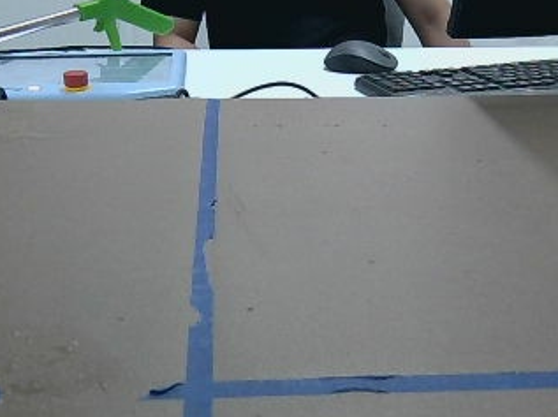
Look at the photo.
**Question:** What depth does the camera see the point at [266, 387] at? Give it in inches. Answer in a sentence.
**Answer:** The point at [266, 387] lies at roughly 11.7 inches from the camera.

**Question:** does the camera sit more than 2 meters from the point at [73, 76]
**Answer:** Nope

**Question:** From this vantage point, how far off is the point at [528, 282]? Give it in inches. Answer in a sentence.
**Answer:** The distance from the camera to the point at [528, 282] is 14.8 inches.

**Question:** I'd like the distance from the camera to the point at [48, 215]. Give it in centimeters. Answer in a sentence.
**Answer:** The point at [48, 215] lies at roughly 43.9 centimeters from the camera.

